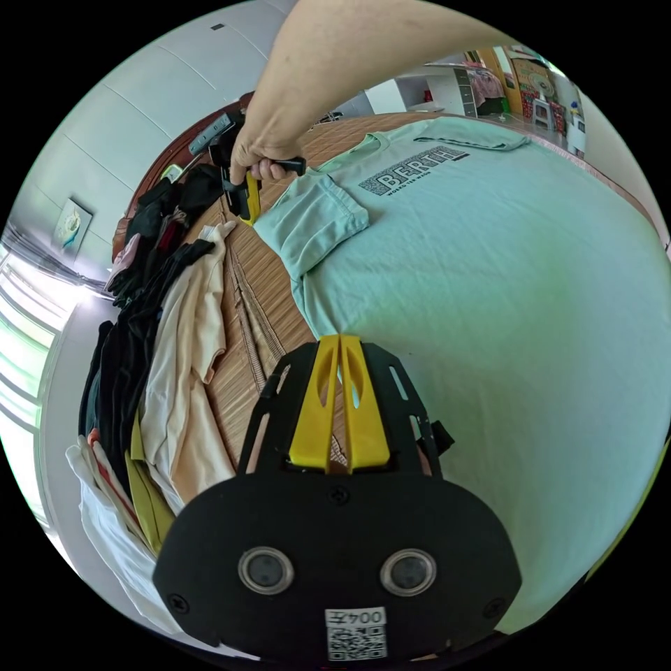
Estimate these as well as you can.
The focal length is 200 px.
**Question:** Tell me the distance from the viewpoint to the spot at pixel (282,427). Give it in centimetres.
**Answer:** 7.0 centimetres

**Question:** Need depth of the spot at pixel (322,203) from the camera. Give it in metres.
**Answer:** 0.288 metres

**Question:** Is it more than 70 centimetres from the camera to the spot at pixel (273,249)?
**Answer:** nope

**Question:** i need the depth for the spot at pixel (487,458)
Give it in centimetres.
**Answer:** 10.6 centimetres

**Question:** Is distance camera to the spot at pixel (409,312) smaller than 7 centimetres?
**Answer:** nope

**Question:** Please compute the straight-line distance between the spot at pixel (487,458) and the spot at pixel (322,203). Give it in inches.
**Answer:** 15.6 inches

